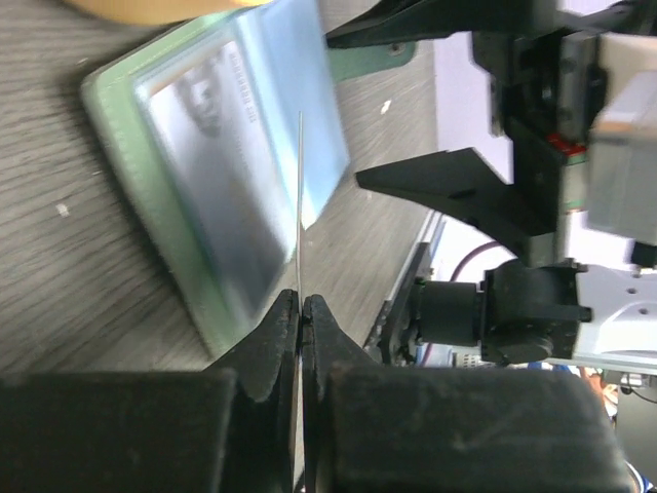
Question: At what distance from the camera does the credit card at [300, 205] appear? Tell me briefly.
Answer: I'd say 20.1 cm.

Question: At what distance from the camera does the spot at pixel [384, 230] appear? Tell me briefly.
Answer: I'd say 37.7 cm.

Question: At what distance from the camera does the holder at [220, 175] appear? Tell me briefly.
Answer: I'd say 14.3 cm.

